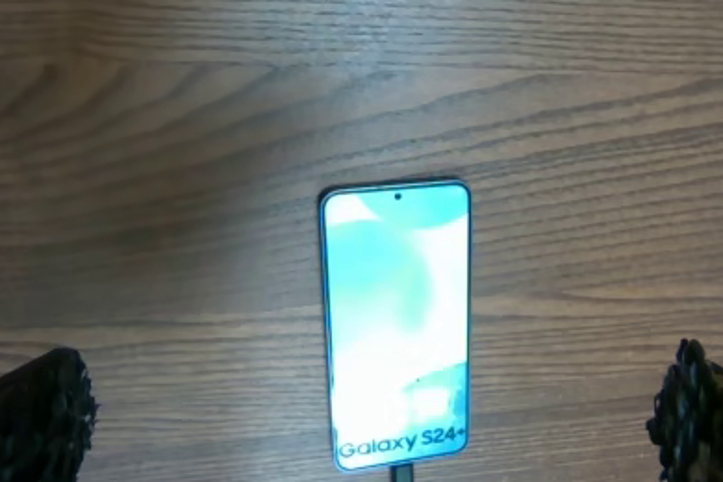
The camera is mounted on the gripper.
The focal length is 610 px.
Q1. With 30 centimeters more along my pointing direction, would I still be short of the phone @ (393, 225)? Return JSON.
A1. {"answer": false}

Q2. Are the gripper and the phone aligned to within 3.6 centimeters? Return JSON.
A2. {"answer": false}

